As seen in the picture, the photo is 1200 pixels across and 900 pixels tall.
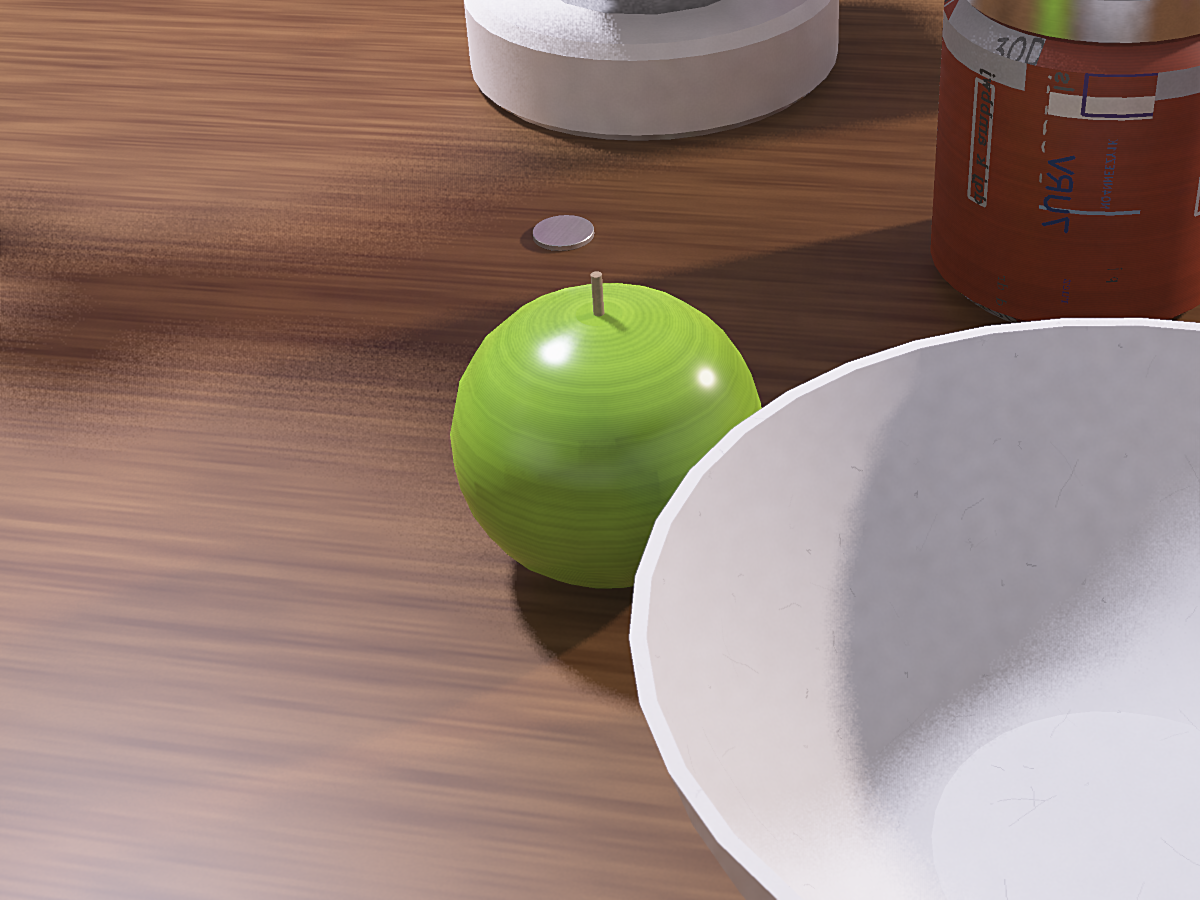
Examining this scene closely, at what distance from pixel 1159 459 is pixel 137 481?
0.846ft

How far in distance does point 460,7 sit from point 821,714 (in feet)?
1.407

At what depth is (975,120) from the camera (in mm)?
496

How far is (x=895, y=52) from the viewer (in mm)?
674

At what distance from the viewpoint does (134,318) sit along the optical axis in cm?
55.5

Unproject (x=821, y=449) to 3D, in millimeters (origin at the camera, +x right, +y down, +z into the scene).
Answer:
(47, 0, 393)

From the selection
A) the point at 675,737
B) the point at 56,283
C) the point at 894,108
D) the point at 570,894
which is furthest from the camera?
the point at 894,108

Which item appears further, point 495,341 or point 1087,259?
point 1087,259

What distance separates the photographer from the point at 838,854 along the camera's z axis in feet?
1.173

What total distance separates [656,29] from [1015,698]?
0.301 m

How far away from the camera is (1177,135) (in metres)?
0.477

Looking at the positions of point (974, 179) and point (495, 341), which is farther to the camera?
point (974, 179)

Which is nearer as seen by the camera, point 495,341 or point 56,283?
point 495,341

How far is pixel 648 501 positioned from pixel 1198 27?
192mm

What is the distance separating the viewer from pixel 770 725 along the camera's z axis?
0.369 metres

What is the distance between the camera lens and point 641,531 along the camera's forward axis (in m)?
0.407

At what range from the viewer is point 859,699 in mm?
388

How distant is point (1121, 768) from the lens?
0.382 meters

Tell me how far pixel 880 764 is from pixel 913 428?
7.3 centimetres

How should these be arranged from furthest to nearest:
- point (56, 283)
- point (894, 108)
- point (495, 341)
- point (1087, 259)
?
point (894, 108)
point (56, 283)
point (1087, 259)
point (495, 341)

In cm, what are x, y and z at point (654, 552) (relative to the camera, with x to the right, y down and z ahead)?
(1.0, 1.9, 34.8)

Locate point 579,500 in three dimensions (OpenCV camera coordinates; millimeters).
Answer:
(-4, 11, 403)

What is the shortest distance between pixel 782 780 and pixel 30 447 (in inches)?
9.70
